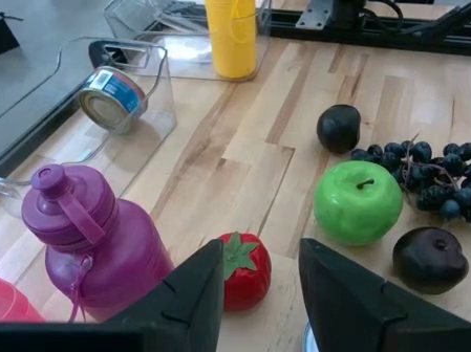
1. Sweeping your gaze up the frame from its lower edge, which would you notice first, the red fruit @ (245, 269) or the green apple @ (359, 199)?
The red fruit.
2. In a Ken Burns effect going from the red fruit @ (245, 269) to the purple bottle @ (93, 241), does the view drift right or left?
Left.
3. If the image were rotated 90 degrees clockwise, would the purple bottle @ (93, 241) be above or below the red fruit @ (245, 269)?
Above.
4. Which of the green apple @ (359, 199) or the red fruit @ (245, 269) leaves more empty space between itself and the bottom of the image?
The green apple.
